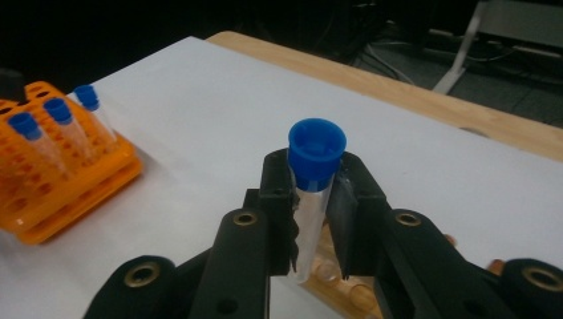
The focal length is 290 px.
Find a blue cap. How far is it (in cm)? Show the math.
Position in the image: (318, 137)
Edge pixels: (317, 118), (317, 190)
Apparent size = 190 - 118 = 72 px
Actual size ≈ 1.9 cm
Distance = focal length · actual size / apparent size = 290 · 1.9 / 72 = 7.7 cm
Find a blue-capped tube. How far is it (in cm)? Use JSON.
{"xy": [55, 106], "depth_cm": 23.7}
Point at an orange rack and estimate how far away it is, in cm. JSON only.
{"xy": [45, 198], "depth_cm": 25.7}
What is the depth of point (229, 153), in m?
0.36
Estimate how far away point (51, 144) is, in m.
0.25
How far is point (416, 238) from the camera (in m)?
0.06
